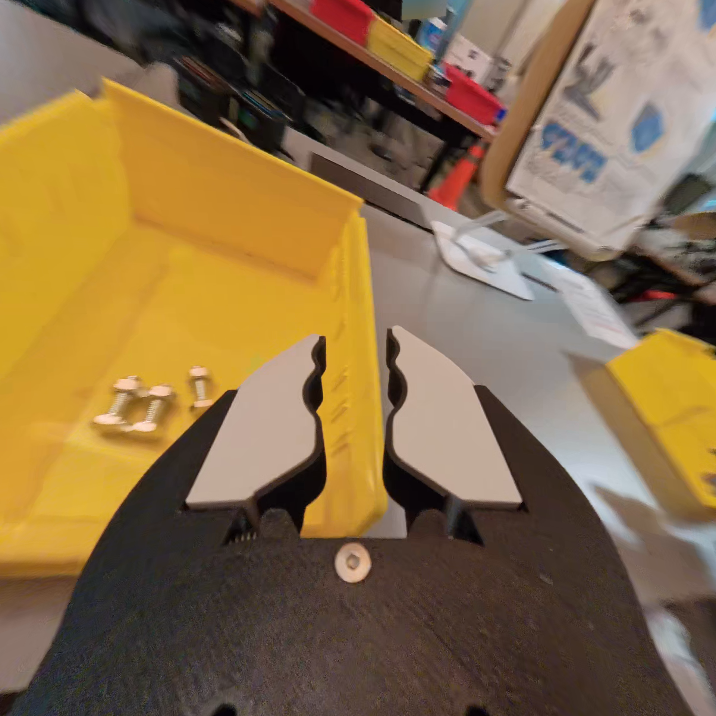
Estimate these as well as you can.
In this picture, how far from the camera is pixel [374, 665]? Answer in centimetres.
It's roughly 4.0 cm from the lens.
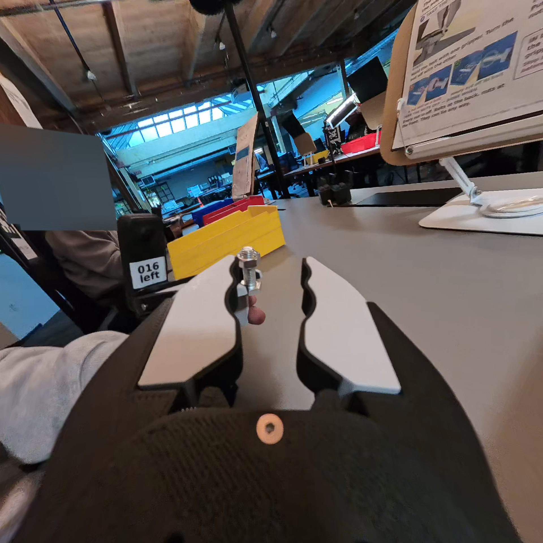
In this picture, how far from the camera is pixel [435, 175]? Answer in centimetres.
It's roughly 287.9 cm from the lens.
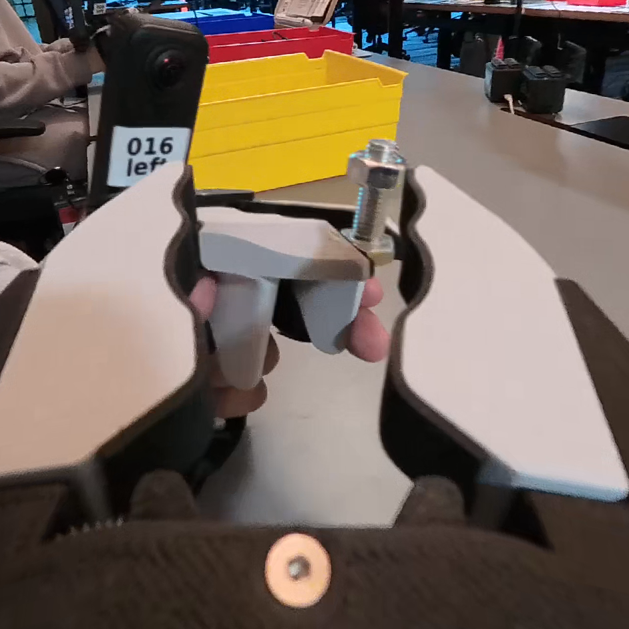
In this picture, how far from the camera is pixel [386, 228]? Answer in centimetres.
It's roughly 16.9 cm from the lens.
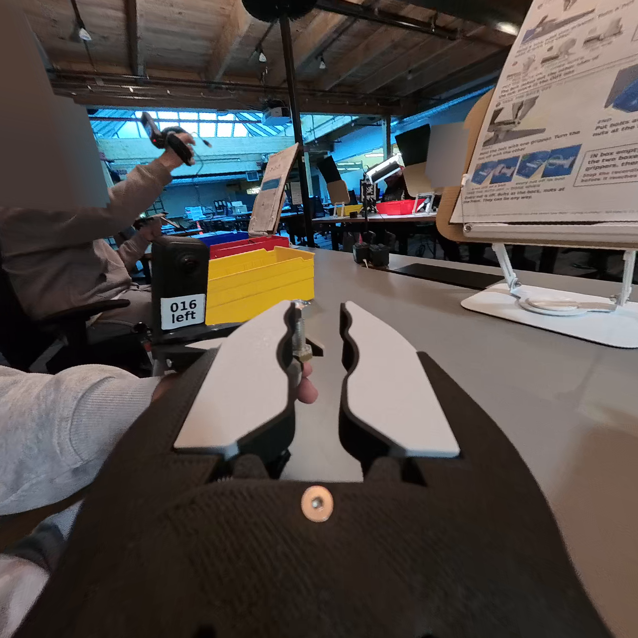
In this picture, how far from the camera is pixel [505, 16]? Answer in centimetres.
It's roughly 298.4 cm from the lens.
